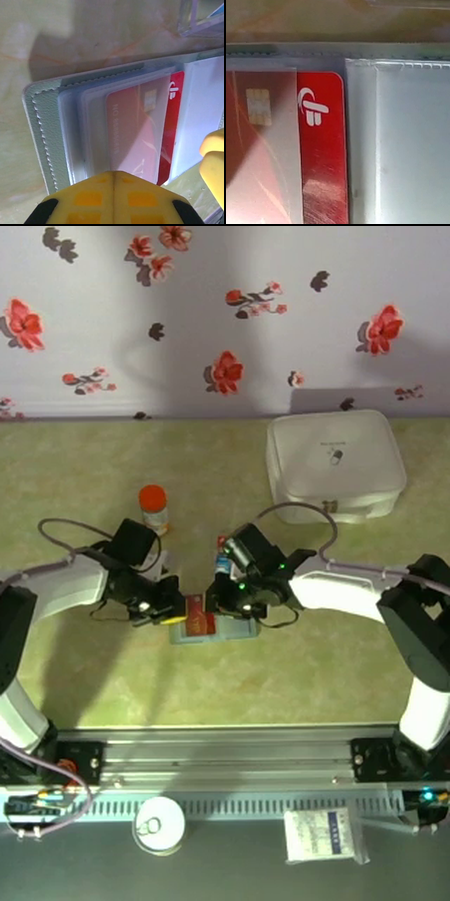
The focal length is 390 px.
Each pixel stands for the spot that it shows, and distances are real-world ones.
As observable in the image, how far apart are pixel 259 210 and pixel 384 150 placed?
0.050 meters

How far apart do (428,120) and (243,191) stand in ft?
0.218

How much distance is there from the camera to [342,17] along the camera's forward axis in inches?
4.19

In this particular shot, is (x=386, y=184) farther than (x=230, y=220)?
No

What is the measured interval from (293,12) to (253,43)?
0.060ft

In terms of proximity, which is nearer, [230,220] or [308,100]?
[308,100]

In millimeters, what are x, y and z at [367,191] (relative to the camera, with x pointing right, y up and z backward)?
(8, -21, -105)

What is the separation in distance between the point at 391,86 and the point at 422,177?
0.024m

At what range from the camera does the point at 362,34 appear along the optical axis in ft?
0.344

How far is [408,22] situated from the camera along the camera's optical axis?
0.324 ft

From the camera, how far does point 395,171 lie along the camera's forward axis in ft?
0.329

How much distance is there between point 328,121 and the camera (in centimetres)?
10.5

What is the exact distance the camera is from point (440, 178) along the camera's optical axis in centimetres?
9.5

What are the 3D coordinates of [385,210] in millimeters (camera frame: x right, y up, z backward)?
(12, -26, -104)

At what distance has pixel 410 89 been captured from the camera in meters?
0.094

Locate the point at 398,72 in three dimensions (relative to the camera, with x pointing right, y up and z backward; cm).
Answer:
(1.4, 1.0, -9.5)

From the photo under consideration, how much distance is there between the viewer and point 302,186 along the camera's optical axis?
0.114 metres

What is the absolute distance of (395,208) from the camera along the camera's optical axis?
0.337ft

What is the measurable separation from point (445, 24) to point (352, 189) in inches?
1.92

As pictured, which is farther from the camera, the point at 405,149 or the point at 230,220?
the point at 230,220
